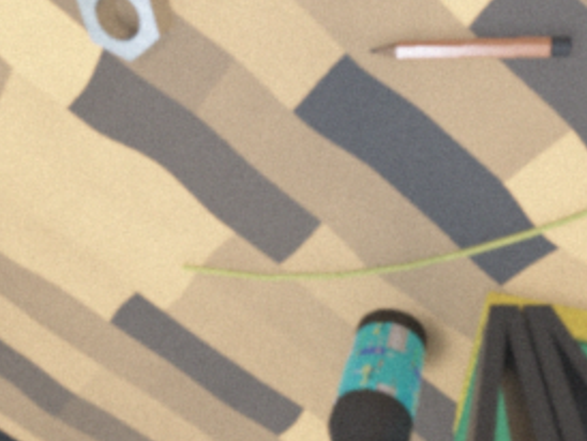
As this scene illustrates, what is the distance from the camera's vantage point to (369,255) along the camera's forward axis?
15.56 inches

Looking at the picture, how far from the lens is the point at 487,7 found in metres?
0.302

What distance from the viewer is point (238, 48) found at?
34.9cm

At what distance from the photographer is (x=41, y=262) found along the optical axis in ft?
1.569

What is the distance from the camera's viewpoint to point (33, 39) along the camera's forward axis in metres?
0.383

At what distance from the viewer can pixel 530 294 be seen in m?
0.377

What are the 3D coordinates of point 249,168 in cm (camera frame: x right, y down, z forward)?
(-2.4, -3.0, 38.7)

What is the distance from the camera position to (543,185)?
0.339 metres

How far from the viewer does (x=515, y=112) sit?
323 millimetres
